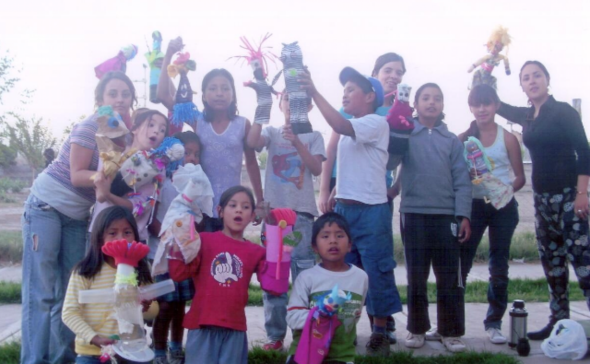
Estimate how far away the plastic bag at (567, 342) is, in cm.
370.1
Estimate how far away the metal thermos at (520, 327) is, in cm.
379.3
